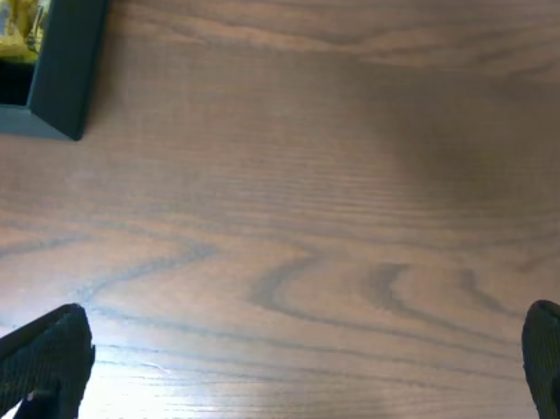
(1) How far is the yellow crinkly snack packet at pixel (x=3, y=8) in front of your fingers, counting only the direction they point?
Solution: 29.9cm.
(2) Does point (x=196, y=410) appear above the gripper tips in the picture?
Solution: No.
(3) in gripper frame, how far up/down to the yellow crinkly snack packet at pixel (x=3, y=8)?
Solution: Up: 4.5cm.
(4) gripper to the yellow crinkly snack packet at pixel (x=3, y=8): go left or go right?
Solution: Left.
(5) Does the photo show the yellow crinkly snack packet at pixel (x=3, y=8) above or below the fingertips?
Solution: Above.
